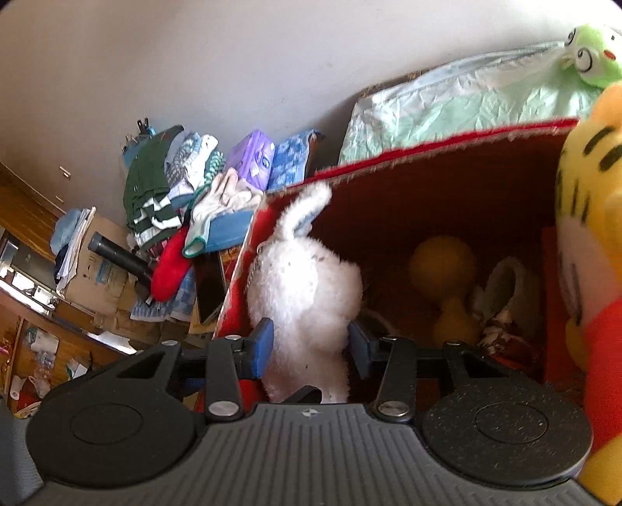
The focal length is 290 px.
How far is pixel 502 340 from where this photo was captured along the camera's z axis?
144 millimetres

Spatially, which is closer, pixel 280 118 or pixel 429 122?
pixel 429 122

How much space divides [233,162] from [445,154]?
45.6 centimetres

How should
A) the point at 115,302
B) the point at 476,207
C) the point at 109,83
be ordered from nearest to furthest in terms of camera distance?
the point at 476,207 < the point at 109,83 < the point at 115,302

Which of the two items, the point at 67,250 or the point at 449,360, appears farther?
the point at 67,250

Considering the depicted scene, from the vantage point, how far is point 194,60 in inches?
19.52

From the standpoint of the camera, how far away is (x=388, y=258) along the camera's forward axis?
0.815 feet

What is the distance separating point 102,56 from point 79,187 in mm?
967

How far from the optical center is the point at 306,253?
0.163 metres

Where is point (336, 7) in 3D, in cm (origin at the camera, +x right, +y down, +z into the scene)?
(4.2, -41.5, 35.7)

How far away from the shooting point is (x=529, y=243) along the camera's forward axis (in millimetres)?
176

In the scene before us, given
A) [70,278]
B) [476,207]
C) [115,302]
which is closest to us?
[476,207]

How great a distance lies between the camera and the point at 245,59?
486 millimetres

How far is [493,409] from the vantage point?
5.1 centimetres

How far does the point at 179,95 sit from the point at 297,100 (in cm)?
30.7

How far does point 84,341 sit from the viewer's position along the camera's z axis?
6.215 ft

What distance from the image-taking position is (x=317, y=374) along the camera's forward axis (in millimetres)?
148

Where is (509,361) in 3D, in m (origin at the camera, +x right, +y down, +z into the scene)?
(0.119, 0.064, 0.137)

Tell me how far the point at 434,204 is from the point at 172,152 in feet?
1.795

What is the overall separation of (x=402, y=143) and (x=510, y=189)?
0.229 meters

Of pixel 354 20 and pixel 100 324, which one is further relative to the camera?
pixel 100 324

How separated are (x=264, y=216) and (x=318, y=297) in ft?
0.308

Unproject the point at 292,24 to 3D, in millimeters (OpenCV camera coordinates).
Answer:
(-36, -413, 401)
